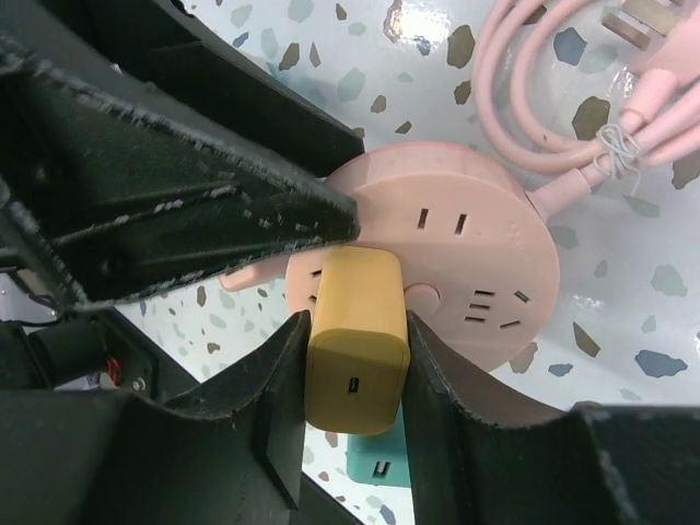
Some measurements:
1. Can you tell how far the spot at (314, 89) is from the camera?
26.0 cm.
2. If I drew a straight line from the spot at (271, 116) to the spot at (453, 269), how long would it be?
8.3 cm.
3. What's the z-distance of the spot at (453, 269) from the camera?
14.9 cm.
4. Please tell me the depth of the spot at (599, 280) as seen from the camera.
19.7 cm.
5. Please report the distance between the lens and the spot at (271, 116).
15.0 cm.
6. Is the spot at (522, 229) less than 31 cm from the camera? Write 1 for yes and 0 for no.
1
